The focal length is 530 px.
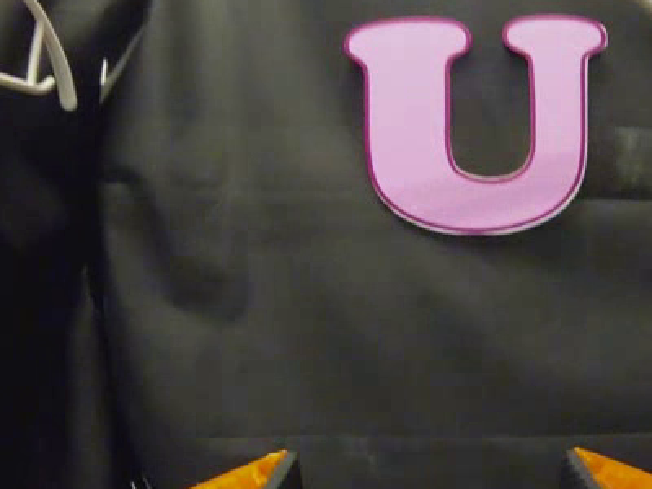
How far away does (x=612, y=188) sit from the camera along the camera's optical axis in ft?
1.753

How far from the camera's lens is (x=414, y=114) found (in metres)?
0.582

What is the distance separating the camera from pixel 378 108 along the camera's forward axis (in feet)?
1.943

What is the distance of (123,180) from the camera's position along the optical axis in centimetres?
61.4

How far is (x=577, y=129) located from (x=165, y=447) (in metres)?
0.690

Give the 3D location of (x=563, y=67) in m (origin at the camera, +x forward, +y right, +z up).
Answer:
(0.519, 0.265, 0.232)

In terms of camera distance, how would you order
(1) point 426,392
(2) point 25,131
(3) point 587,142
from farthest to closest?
(1) point 426,392 > (3) point 587,142 > (2) point 25,131

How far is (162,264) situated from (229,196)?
0.416 feet

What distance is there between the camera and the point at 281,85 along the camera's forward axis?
2.015 feet

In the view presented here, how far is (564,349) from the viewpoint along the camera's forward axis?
56.4cm

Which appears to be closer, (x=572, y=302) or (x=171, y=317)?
(x=572, y=302)

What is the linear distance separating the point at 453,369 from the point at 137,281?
0.405 m

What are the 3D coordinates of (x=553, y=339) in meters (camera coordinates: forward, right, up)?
(0.568, 0.266, -0.133)

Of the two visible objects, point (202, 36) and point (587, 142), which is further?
point (202, 36)

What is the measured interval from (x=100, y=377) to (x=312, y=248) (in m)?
0.333

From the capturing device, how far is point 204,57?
0.615 metres

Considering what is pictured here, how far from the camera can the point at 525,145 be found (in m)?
0.561

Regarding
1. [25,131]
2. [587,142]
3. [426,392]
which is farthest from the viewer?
[426,392]

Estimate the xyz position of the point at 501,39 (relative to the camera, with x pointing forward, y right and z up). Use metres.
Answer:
(0.541, 0.197, 0.274)

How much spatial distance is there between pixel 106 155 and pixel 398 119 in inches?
14.42

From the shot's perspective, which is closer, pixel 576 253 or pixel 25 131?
pixel 25 131

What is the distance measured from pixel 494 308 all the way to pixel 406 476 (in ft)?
0.893

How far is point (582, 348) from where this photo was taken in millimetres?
560
